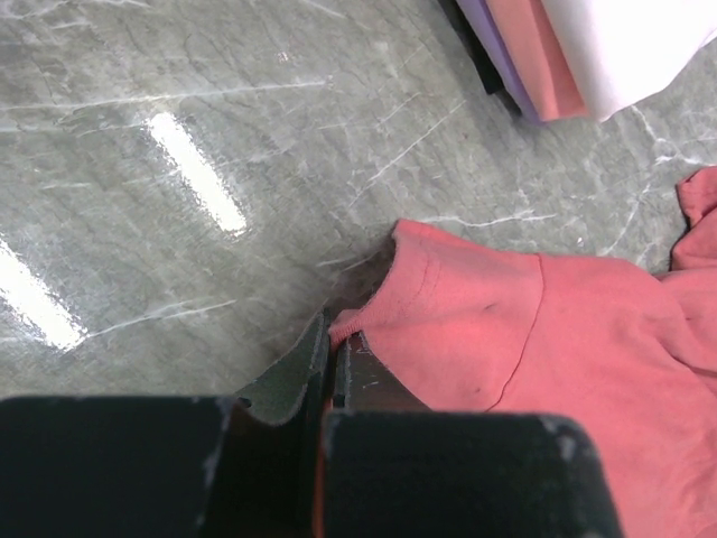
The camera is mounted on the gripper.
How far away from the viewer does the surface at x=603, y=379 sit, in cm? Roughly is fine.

~32 cm.

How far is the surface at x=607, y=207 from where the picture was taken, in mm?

~343 mm.

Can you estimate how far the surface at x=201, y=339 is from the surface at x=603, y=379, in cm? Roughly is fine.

~29 cm.

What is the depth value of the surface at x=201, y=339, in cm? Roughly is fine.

~23 cm.

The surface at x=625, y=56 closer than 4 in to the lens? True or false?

False.

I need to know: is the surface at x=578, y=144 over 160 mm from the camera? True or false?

True.

